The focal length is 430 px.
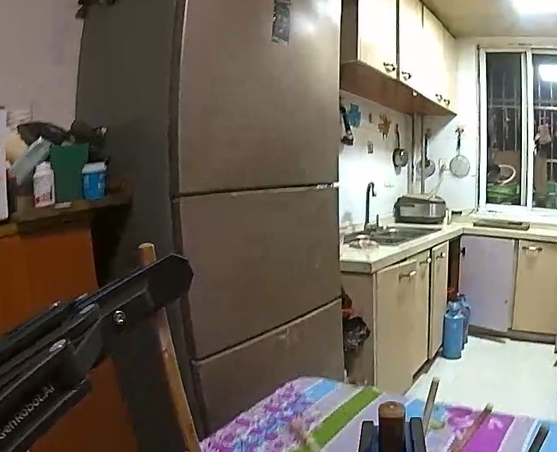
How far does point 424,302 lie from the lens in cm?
219.7

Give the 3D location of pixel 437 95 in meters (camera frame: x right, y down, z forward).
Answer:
(1.016, -0.931, 2.730)

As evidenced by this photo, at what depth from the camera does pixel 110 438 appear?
3.193 ft

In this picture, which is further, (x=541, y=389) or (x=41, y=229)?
(x=541, y=389)

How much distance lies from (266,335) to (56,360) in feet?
3.194

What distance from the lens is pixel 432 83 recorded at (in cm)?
262.7

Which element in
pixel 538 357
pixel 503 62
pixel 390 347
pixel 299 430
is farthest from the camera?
pixel 503 62

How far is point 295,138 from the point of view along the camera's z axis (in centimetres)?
111.9

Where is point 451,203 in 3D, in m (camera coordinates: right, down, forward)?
(1.357, -0.207, 3.269)

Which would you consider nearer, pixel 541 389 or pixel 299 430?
pixel 299 430

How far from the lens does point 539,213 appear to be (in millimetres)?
2915

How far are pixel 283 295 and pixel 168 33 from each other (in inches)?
27.73

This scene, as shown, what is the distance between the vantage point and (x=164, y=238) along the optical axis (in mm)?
930

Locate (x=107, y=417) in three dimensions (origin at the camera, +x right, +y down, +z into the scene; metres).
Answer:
(-0.462, 0.449, 0.974)

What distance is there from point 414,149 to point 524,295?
1463 millimetres

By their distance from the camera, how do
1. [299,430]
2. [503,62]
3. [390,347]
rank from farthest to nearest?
[503,62] > [390,347] > [299,430]

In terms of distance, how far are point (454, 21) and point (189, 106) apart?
2705 millimetres

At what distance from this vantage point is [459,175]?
3.224 m

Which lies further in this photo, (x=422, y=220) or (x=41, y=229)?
(x=422, y=220)

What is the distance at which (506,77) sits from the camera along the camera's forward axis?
3.004m

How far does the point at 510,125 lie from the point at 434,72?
898 millimetres

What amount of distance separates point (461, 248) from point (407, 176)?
31.03 inches

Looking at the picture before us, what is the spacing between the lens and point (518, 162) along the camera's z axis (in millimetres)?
3042
